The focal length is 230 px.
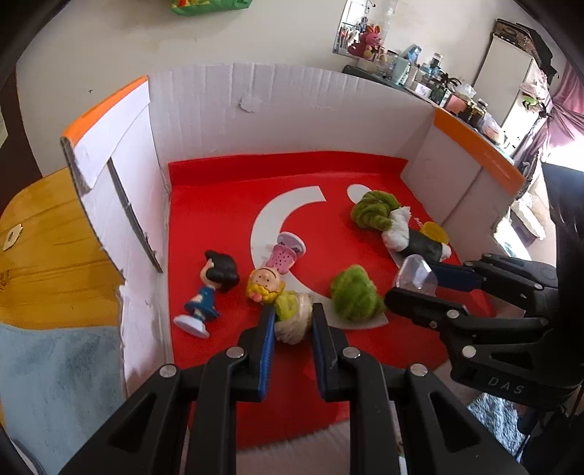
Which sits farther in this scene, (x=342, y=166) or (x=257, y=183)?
(x=342, y=166)

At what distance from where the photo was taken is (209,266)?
4.78 inches

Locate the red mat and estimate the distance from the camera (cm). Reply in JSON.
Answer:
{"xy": [219, 205], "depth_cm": 17.4}

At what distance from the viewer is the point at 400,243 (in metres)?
0.16

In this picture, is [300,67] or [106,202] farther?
[300,67]

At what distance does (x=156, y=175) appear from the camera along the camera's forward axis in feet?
0.47

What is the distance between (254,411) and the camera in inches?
3.72

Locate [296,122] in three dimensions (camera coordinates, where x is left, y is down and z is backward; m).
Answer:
(-0.003, -0.111, -0.168)

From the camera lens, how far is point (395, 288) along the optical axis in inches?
5.14

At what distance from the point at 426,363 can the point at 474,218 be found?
5.93 inches

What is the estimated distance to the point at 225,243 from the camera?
155mm

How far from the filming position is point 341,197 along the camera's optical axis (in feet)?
0.67

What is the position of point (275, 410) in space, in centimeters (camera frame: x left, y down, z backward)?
(0.9, 8.2, -9.6)

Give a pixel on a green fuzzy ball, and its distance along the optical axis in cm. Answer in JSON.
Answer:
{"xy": [356, 294], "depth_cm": 11.9}

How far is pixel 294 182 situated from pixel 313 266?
0.300 ft

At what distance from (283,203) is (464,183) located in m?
0.18

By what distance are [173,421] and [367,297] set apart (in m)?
0.11

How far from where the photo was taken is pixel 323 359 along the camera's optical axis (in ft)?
0.26

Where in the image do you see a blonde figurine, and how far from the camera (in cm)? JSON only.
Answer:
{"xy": [266, 281], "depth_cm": 12.6}

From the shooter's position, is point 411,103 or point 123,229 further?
point 411,103

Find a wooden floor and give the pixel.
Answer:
[40,234]
